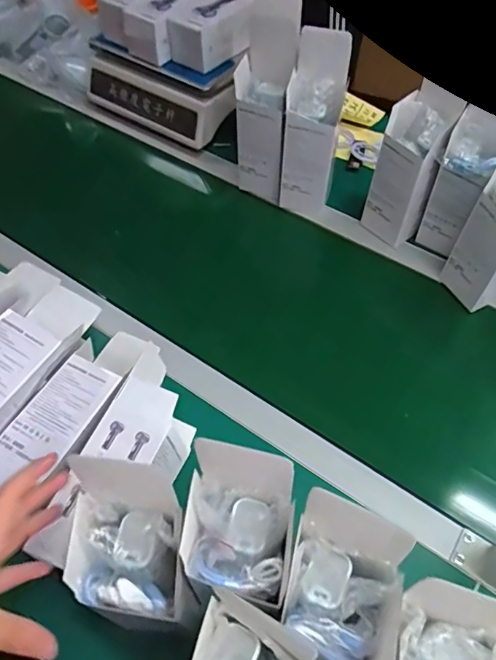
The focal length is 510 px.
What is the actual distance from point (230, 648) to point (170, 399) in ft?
0.84

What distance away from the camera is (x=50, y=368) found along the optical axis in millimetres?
561

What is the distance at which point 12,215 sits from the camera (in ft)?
5.27

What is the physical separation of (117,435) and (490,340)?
0.59 m

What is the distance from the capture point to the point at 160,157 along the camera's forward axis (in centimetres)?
95.9

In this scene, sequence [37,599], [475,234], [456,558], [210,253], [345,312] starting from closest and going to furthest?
1. [37,599]
2. [456,558]
3. [475,234]
4. [345,312]
5. [210,253]

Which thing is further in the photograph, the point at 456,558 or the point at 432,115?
the point at 432,115

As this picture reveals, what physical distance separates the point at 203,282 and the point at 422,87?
58.1 cm

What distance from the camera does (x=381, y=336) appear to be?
32.85 inches

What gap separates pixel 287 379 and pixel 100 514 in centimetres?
50.4

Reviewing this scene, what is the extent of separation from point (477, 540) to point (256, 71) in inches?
27.04

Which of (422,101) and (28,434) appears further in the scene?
(422,101)

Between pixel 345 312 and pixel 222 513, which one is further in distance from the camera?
pixel 345 312

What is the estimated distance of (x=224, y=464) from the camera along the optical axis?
0.35 meters

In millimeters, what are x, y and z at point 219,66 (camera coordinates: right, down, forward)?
(-47, -440, 843)

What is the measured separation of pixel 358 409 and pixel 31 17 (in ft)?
3.27

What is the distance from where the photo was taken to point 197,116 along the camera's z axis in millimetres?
839

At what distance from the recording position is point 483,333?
0.80 m

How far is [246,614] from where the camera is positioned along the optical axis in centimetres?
33.8

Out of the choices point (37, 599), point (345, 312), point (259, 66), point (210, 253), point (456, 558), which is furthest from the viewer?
point (210, 253)

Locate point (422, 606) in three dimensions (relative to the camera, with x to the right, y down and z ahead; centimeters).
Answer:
(11.4, 18.1, 33.0)

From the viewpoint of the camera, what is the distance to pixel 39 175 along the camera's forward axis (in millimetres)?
1654

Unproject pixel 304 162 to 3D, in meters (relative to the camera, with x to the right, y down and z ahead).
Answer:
(0.083, -0.247, 0.742)
